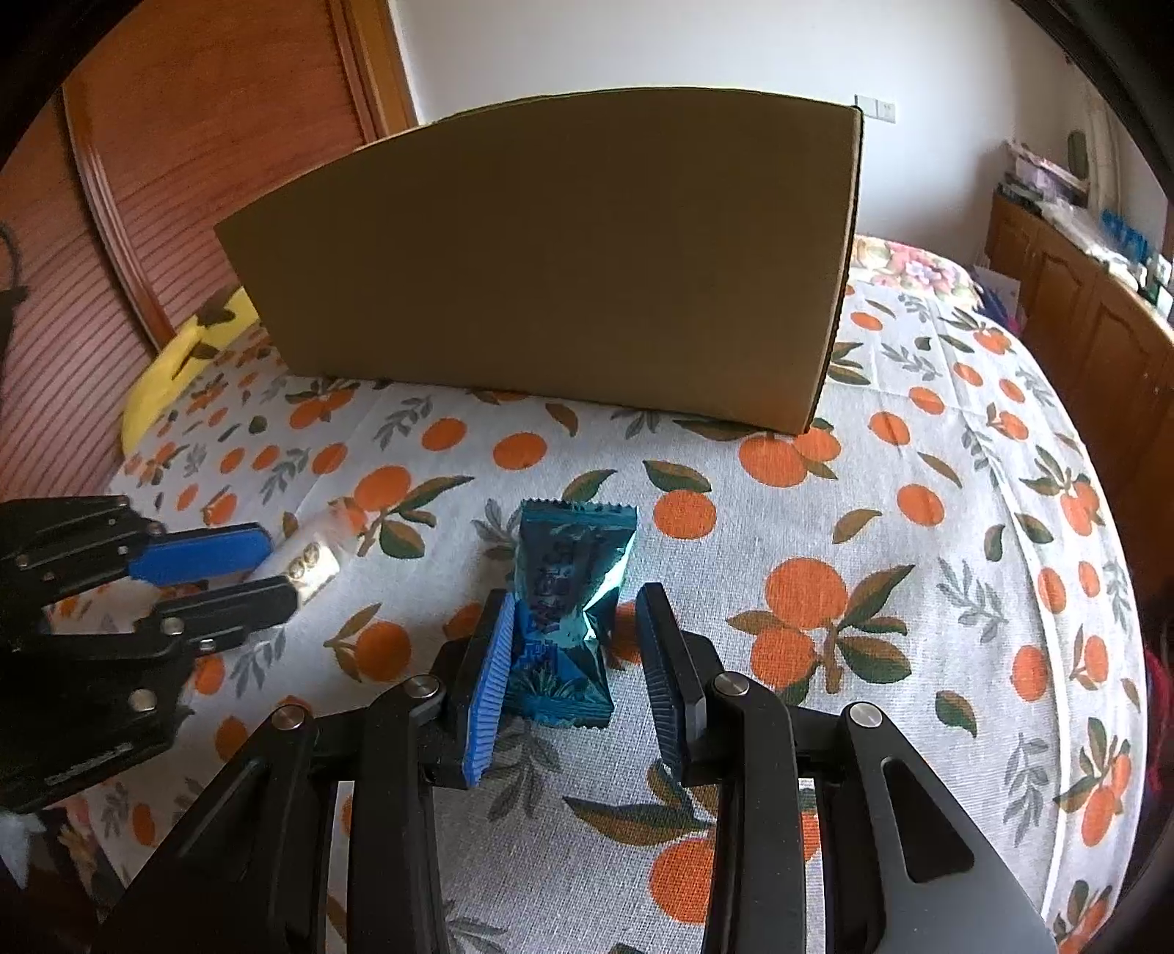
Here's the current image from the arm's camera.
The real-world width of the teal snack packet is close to 0.025 metres.
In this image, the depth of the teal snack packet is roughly 0.112 metres.
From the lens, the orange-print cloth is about 0.133 metres away.
